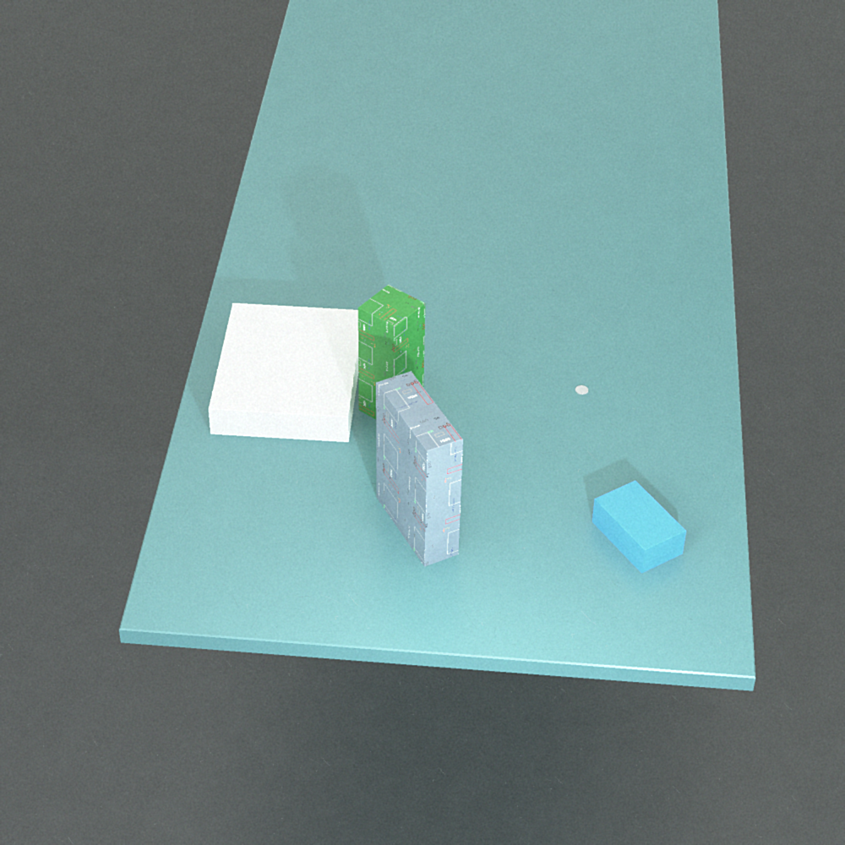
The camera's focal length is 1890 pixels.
Please determine how far apart the box at (639,526) and the spot at pixel (433,540) are. In meters, please. Round it. -> About 0.3 m.
Measured from the camera, is the box at (639,526) farther than the spot at pixel (178,389)? -> Nope.
Which is farther away in this picture, the spot at pixel (433,540) or the spot at pixel (708,248)? -> The spot at pixel (708,248), it's more distant.
